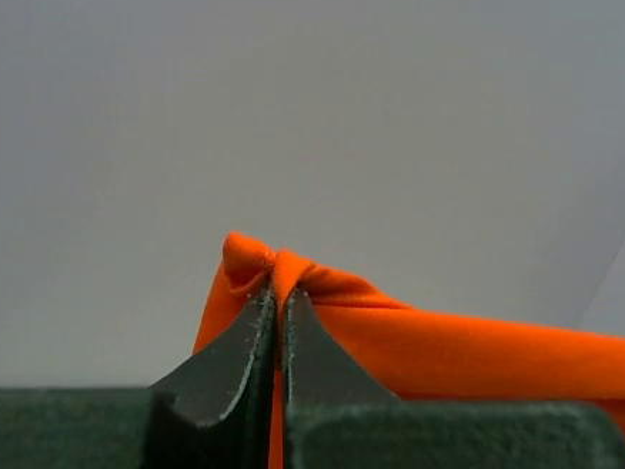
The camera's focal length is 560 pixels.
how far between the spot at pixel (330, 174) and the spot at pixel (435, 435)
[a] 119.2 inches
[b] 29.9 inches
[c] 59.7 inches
[b]
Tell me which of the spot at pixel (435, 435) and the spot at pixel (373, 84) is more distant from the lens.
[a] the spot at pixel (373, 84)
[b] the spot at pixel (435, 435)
[a]
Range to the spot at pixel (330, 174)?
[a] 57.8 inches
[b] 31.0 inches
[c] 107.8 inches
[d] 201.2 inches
[b]
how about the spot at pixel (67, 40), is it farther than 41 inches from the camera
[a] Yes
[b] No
[b]
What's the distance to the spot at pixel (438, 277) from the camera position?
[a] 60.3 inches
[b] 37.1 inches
[b]
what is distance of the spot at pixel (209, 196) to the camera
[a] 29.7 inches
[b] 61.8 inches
[a]
